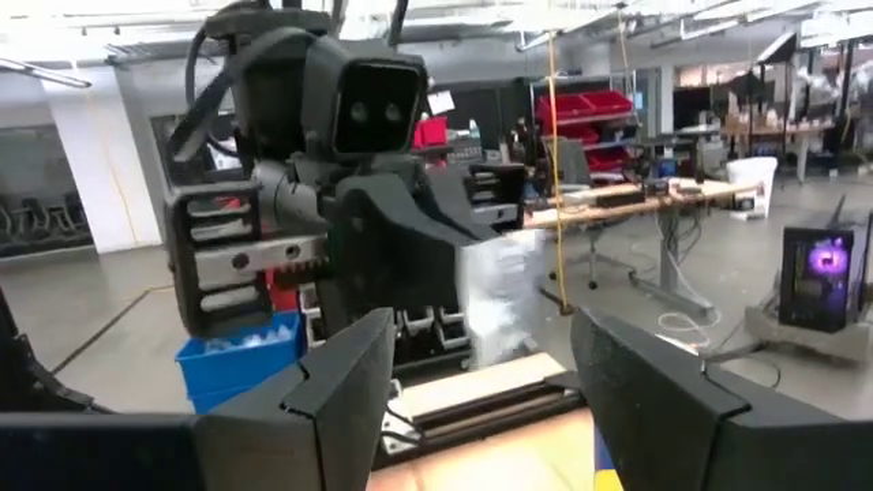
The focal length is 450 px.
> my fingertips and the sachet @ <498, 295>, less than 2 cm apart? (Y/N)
N
